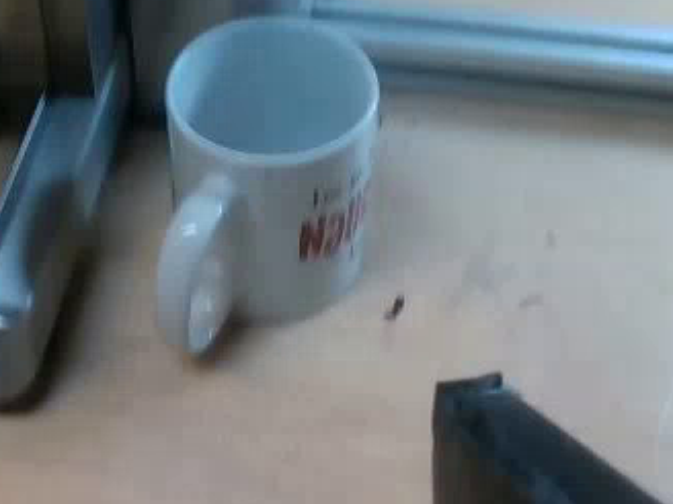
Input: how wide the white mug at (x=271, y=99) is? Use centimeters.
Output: approx. 7.4 centimeters
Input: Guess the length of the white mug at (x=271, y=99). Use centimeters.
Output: approx. 12.4 centimeters
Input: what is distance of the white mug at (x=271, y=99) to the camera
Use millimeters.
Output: approx. 521 millimeters
